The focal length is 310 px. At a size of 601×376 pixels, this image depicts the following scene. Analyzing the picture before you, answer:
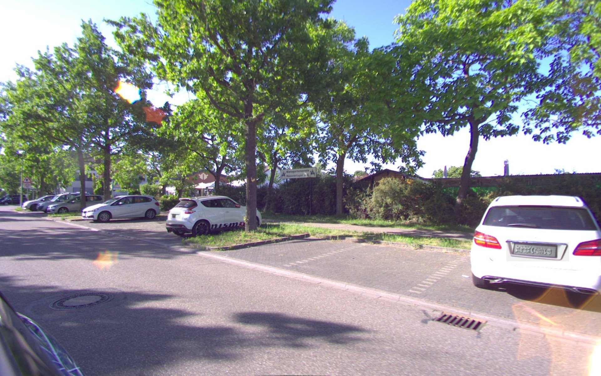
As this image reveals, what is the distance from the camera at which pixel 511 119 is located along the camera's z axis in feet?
56.5

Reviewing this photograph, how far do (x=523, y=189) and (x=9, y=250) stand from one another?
17539 millimetres

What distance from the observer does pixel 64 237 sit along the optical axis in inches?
472

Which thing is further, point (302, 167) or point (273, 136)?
point (302, 167)

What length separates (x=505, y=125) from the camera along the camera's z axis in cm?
1712

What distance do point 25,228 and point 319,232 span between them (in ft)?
47.9

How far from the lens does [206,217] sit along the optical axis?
11686 mm

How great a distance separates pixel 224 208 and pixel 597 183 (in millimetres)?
13535

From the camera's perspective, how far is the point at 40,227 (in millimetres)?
16550

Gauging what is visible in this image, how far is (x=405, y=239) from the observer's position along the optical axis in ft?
33.3

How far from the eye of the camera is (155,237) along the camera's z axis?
1182 centimetres

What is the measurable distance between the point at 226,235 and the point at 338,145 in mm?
7181

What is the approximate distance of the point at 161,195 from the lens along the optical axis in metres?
34.4

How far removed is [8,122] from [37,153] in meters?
15.0

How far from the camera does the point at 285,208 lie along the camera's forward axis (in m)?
19.2

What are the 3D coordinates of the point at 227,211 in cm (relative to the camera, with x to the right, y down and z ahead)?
(-274, 93, 1245)

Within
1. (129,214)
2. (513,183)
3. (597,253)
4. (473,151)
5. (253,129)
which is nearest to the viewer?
(597,253)

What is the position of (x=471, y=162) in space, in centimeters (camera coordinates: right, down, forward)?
(772, -105, 1372)

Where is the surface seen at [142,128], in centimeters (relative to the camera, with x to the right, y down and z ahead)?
(-995, -369, 2033)

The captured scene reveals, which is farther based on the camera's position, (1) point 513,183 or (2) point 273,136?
(2) point 273,136

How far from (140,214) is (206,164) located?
739cm

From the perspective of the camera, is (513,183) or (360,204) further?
(360,204)

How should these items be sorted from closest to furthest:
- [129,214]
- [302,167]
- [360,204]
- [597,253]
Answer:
[597,253] → [360,204] → [129,214] → [302,167]
